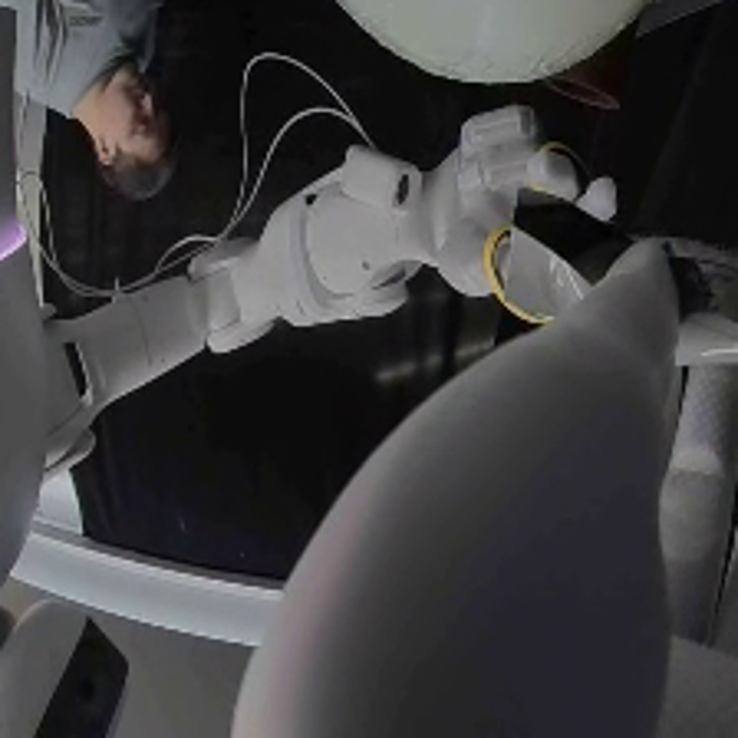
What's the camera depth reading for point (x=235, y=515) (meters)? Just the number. 1.3
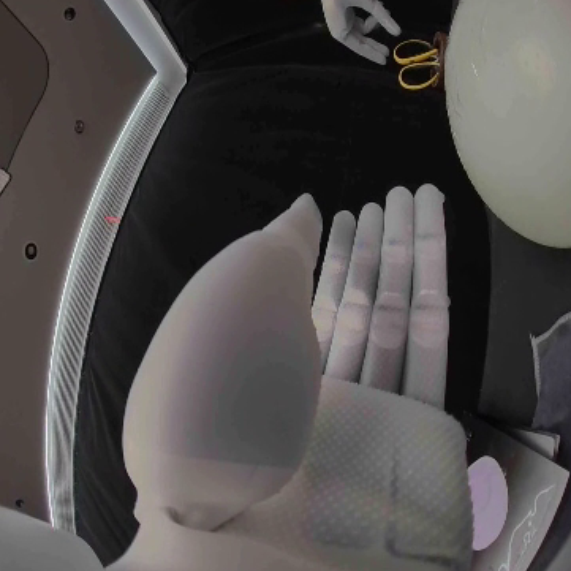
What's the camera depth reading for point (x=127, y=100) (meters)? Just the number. 0.8
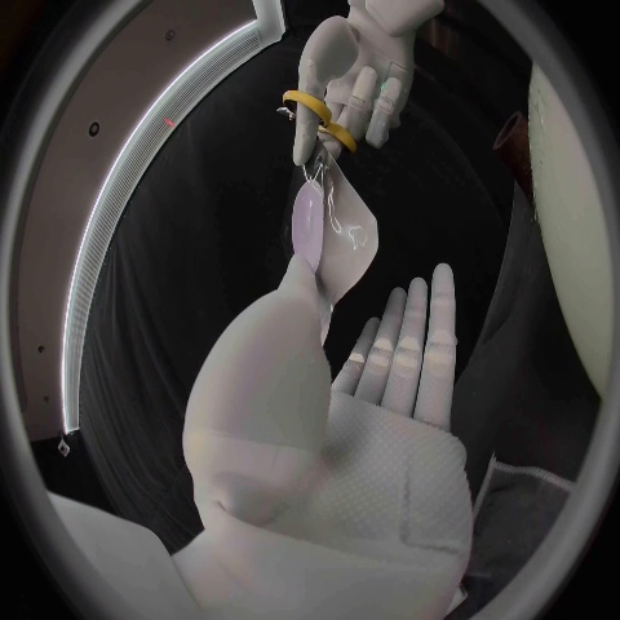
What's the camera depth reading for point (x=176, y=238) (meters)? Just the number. 0.5
